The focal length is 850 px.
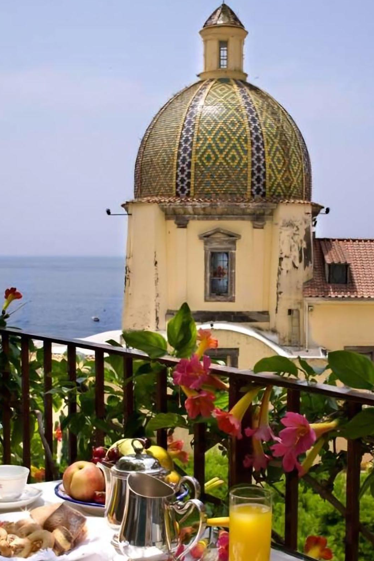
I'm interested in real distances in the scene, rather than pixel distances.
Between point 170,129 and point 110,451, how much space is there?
2209cm

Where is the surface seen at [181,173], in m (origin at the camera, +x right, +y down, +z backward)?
(-0.15, -2.93, -23.13)

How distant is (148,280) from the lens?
23.7 m

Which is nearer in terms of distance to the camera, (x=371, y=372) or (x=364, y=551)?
(x=371, y=372)

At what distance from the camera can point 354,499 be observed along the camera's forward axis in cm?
189

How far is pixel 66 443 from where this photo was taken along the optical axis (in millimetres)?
3526

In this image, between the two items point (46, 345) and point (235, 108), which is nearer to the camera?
point (46, 345)

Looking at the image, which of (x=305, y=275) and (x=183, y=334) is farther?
(x=305, y=275)

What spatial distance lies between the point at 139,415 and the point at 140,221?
69.2 ft

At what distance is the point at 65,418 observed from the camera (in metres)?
2.90

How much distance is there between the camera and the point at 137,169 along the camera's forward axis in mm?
24760

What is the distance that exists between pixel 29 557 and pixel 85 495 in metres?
0.42

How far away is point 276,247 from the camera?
23516mm

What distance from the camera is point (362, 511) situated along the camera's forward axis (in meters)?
11.5

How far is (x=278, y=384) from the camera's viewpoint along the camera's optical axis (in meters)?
1.97

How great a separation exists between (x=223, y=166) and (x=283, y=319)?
4.52m

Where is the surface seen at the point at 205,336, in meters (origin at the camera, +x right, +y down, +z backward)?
(0.05, 0.14, -2.16)

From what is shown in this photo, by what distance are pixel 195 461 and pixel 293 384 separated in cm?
53

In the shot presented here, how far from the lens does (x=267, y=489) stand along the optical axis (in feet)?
5.63

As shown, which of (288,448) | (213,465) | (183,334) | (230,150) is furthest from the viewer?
(230,150)

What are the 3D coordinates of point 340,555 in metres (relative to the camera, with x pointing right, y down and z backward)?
(1.71, 3.08, -9.44)

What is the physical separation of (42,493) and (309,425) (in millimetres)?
738

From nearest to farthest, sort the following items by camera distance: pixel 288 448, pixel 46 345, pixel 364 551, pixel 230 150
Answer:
pixel 288 448, pixel 46 345, pixel 364 551, pixel 230 150
